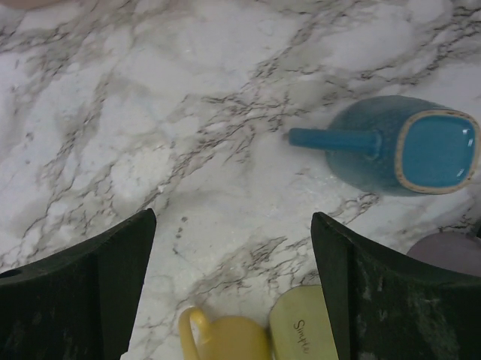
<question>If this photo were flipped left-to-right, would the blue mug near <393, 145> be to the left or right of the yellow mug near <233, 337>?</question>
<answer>left</answer>
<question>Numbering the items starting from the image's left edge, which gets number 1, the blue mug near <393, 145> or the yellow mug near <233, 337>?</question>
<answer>the yellow mug</answer>
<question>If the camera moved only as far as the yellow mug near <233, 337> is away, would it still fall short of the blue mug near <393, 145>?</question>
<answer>no</answer>
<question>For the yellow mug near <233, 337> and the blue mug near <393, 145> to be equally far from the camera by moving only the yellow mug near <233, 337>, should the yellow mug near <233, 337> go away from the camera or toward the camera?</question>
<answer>toward the camera</answer>
